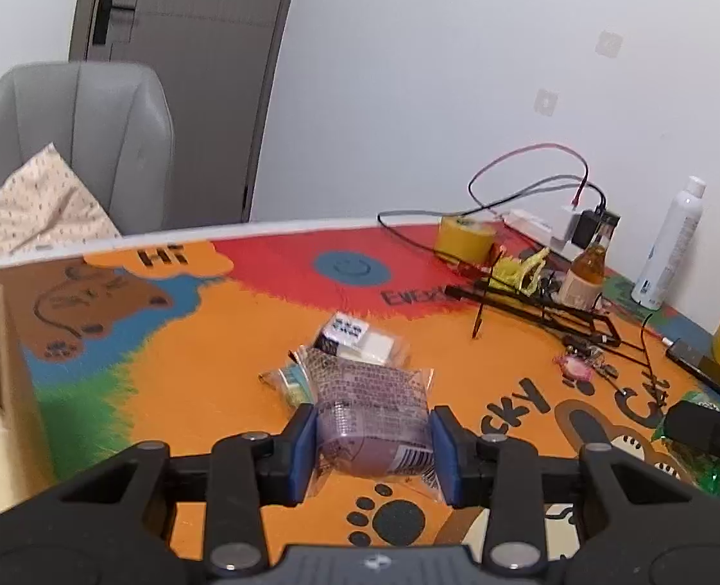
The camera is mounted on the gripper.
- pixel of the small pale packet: (288, 381)
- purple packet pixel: (371, 426)
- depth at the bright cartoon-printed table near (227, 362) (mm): 373
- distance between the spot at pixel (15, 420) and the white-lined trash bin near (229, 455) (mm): no white-lined trash bin in this image
